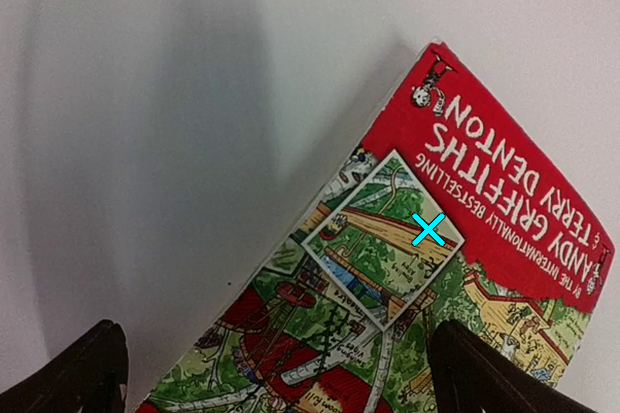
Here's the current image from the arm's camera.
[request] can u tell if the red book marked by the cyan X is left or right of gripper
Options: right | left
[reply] right
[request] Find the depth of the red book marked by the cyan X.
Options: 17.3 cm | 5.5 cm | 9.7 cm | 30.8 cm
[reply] 9.7 cm
